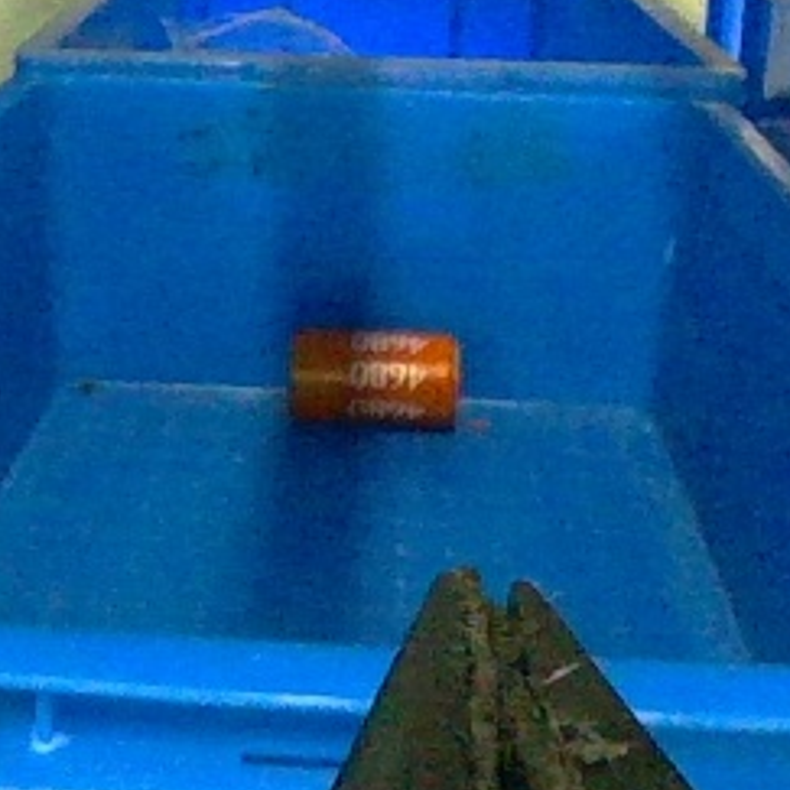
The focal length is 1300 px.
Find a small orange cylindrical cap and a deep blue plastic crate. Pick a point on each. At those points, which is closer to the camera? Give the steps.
Small orange cylindrical cap: at (372, 378), depth ≈ 59.6 cm
Deep blue plastic crate: at (333, 703), depth ≈ 20.1 cm
Comparison: 20.1 < 59.6
Closer: deep blue plastic crate
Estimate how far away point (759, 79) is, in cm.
90.8
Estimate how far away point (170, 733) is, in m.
0.214
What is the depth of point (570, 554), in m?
0.528
